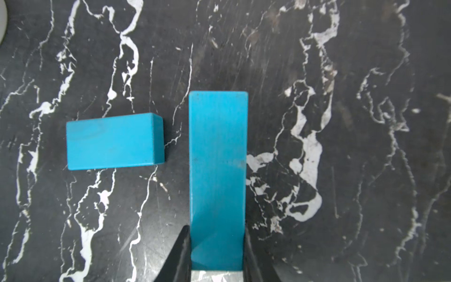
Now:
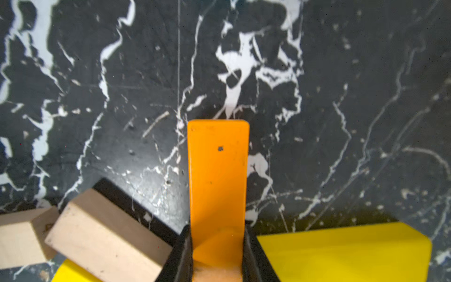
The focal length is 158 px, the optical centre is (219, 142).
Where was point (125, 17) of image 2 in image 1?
[130, 278]
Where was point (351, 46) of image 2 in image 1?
[304, 273]
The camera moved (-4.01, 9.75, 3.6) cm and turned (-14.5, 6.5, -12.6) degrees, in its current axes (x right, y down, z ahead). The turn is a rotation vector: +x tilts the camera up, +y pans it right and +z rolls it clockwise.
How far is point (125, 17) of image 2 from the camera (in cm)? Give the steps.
In image 1: (130, 278)
Lens distortion: small, but non-square pixels can throw off triangulation
Estimated depth ≈ 7.7 cm
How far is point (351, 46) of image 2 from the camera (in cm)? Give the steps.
In image 1: (304, 273)
Lens distortion: small, but non-square pixels can throw off triangulation
Estimated depth ≈ 7.7 cm
